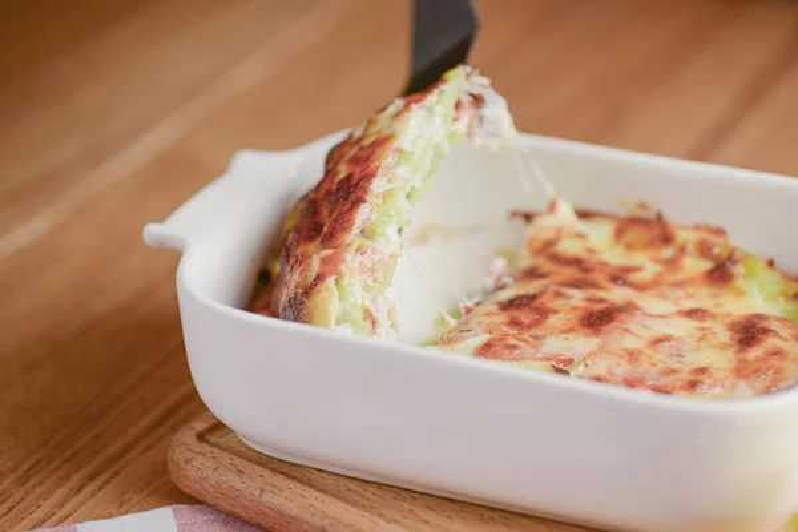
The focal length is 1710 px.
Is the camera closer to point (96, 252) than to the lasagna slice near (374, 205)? No
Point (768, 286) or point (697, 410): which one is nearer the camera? Point (697, 410)
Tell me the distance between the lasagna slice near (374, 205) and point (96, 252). 188 millimetres
